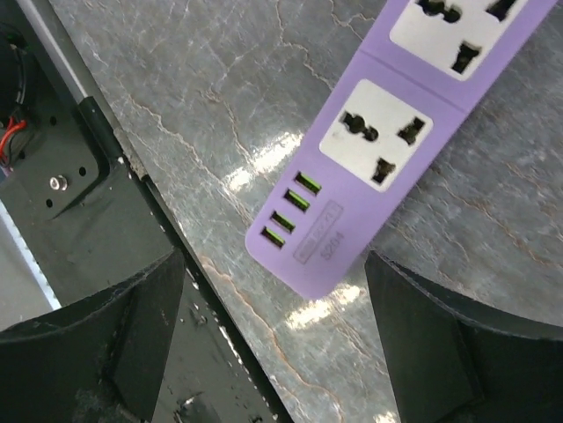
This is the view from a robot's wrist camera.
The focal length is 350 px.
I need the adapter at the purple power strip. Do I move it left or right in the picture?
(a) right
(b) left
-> b
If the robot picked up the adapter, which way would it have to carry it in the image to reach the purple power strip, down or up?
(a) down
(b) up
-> a
